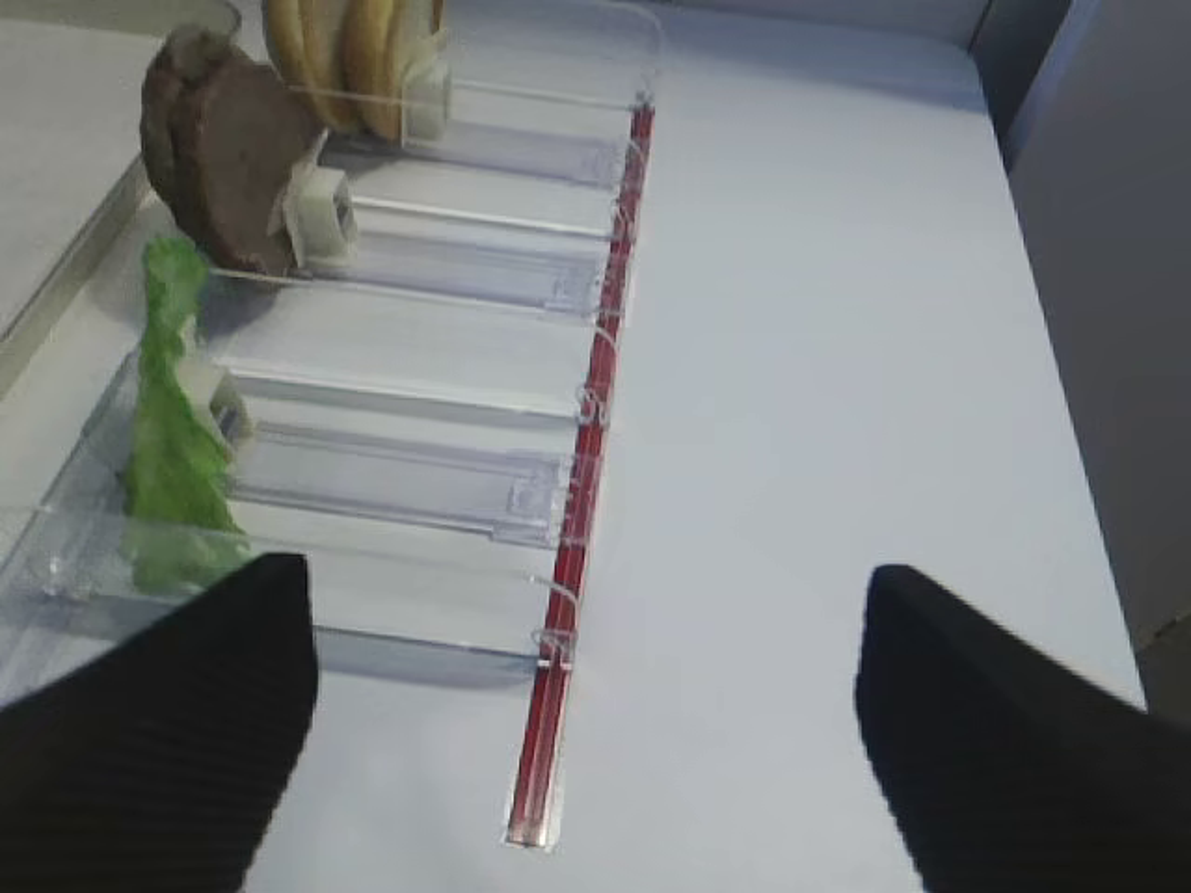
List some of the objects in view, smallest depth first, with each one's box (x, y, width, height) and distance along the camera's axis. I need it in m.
1. green lettuce leaf: [123, 238, 126, 355]; 0.289 m
2. brown meat patty: [140, 26, 180, 249]; 0.340 m

